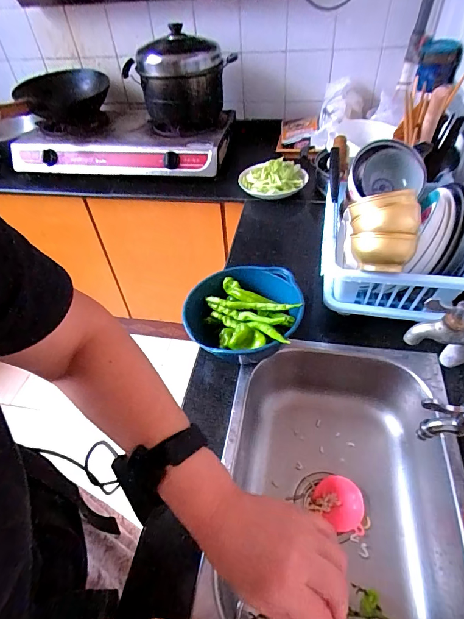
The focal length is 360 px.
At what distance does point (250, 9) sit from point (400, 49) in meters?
0.516

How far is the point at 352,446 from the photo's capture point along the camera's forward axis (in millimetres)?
685

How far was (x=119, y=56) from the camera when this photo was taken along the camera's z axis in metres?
1.496

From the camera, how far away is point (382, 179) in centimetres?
70.7

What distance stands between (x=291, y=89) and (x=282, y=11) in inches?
23.68

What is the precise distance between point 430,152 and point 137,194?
89.0 centimetres

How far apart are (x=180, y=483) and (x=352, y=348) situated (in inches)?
17.64

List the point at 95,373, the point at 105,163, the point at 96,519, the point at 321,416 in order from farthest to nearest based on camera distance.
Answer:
the point at 105,163 → the point at 321,416 → the point at 96,519 → the point at 95,373

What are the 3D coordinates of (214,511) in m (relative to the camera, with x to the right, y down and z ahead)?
(-0.016, 0.175, 0.307)

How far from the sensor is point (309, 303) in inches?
30.99

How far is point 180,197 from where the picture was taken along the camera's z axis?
121.8 centimetres

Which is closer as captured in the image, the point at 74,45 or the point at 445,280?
the point at 445,280

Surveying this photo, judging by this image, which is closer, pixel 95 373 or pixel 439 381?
pixel 95 373

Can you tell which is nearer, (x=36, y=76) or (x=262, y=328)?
(x=262, y=328)

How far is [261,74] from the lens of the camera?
1316 millimetres

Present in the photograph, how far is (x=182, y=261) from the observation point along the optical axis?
1478mm

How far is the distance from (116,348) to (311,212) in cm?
86.7

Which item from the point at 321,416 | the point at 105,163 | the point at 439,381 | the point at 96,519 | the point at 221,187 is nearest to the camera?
the point at 96,519

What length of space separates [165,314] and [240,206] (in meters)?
0.745

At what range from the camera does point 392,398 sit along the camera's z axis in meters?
0.669

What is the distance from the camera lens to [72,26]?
147.2cm

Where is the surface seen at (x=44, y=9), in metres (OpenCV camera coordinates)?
(-0.748, -1.197, 1.418)

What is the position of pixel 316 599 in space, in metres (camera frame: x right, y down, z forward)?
(0.065, 0.225, 0.275)
